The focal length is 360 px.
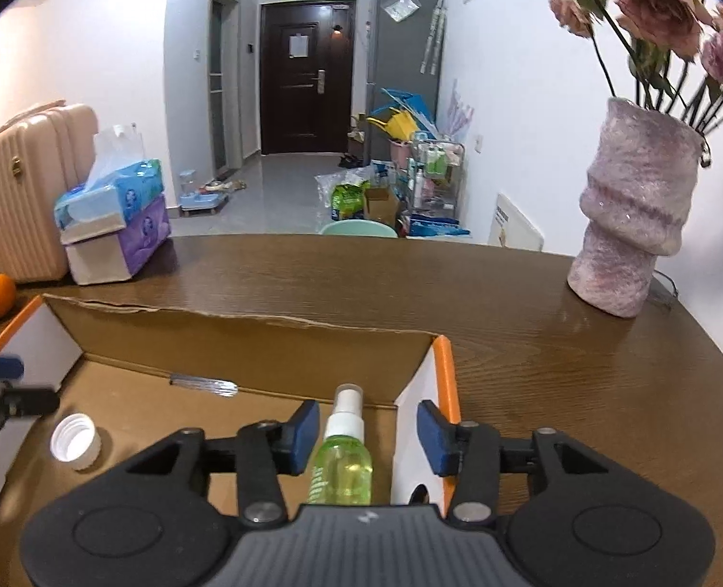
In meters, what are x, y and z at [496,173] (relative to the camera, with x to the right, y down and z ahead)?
(0.532, -0.492, 1.300)

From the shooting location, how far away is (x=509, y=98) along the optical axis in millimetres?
1123

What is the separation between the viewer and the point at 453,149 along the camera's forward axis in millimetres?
1685

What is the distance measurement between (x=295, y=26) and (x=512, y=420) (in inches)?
184.71

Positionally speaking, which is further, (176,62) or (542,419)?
(176,62)

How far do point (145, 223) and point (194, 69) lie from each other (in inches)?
113.66

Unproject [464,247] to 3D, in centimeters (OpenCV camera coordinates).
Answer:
(13.3, -6.2, 45.0)

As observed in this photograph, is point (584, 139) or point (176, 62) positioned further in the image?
point (176, 62)

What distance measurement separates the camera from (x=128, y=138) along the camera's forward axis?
347 millimetres

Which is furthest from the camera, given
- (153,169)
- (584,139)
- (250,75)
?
(250,75)

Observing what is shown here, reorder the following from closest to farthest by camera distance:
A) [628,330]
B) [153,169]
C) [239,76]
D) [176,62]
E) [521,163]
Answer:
[628,330] → [153,169] → [521,163] → [176,62] → [239,76]

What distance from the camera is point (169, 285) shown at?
35.6cm

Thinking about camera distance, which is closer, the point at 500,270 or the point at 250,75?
the point at 500,270

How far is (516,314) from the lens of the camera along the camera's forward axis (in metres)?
0.334

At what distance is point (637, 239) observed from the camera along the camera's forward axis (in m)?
0.278

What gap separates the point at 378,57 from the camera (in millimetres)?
2254

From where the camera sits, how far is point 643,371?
0.262m

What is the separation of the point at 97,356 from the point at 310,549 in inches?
11.69

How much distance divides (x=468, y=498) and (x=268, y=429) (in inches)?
2.18

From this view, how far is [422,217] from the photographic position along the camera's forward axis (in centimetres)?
186.2

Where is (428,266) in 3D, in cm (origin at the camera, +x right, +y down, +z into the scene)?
(7.6, -3.1, 40.2)

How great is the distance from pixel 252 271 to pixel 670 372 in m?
0.470

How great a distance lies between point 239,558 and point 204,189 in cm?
332.8
